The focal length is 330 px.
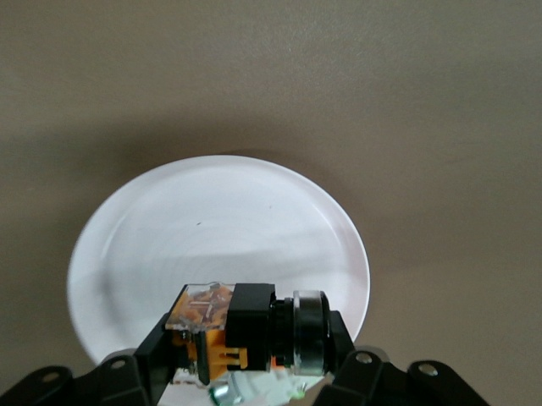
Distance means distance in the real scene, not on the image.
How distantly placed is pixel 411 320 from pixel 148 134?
0.734ft

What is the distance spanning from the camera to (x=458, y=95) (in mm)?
197

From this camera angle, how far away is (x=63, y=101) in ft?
0.59

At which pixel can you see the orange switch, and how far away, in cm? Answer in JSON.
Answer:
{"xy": [242, 331], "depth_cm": 12.5}

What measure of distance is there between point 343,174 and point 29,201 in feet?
0.62

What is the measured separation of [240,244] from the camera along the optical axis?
0.689 feet

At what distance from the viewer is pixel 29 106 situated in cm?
17.8

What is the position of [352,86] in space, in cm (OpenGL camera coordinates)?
(4.7, 6.9, -19.0)

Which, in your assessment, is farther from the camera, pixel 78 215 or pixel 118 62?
pixel 78 215

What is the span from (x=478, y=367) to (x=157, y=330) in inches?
10.41

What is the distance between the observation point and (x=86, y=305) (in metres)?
0.20

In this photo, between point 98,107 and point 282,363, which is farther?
point 98,107

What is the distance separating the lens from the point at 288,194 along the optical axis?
0.654 feet

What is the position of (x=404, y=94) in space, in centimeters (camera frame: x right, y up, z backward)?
(7.8, 6.6, -19.4)

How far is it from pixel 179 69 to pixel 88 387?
15.3 cm

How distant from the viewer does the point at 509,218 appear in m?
0.23

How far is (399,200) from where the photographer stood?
0.21 meters

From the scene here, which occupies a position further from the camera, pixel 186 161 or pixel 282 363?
pixel 186 161
